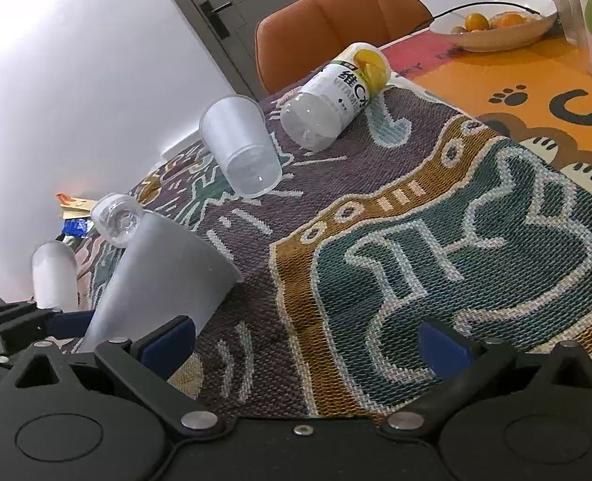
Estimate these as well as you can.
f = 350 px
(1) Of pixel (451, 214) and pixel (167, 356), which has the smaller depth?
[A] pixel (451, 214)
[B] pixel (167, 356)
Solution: B
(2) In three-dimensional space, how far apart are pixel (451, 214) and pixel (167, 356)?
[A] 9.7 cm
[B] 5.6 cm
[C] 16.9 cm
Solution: C
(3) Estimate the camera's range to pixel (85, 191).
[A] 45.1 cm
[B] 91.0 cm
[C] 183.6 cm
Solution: C
